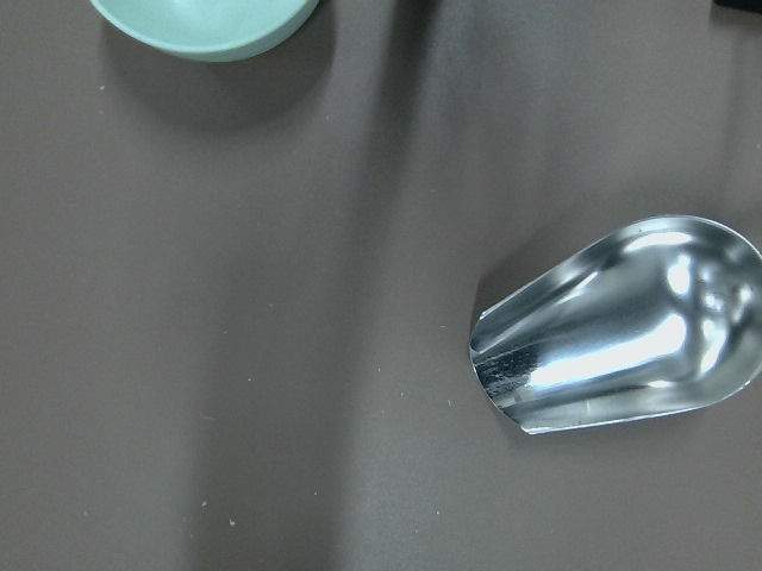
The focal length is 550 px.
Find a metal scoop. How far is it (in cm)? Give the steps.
Location: (641, 327)
Endpoints: (604, 238), (634, 419)
Apparent span = √((634 − 604)² + (419 − 238)²) = 183 px
Actual span ≈ 9.6 cm
Distance from the camera = focal length × actual span / apparent span = 550 × 9.6 / 183 = 28.9 cm
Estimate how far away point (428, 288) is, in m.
0.312
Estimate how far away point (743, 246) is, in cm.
26.4
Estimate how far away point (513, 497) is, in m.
0.312
